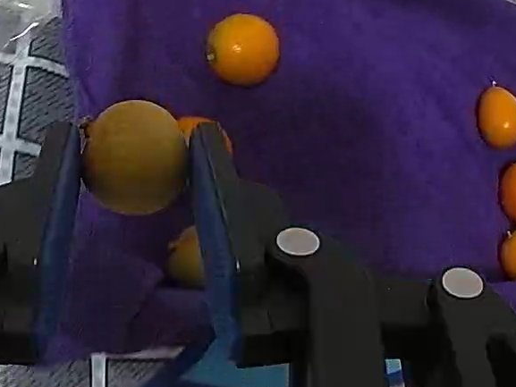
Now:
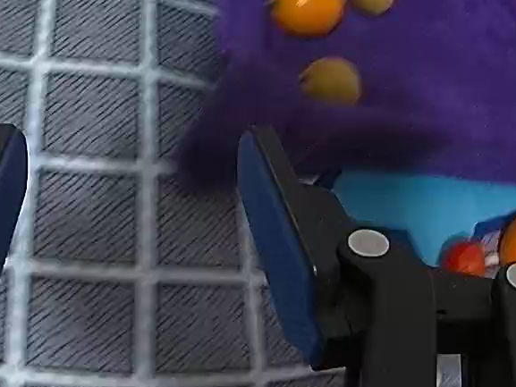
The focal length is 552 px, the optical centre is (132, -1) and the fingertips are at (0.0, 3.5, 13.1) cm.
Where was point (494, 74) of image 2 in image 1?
[422, 203]
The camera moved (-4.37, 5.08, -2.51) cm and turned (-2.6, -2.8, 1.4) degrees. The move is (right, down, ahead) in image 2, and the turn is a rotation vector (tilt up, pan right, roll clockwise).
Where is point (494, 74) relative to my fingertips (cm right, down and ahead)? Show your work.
In image 1: (422, 203)
Lens distortion: too large to triangulate
Depth ≈ 27.0 cm
Right of the camera ≈ 21.2 cm
Down from the camera ≈ 4.4 cm
From the fingertips = (right, down, depth) − fingertips = (21.2, 4.4, 27.0) − (0.0, 3.5, 13.1) = (21.2, 0.9, 13.9) cm
Would closing now pinch that exact spot? no
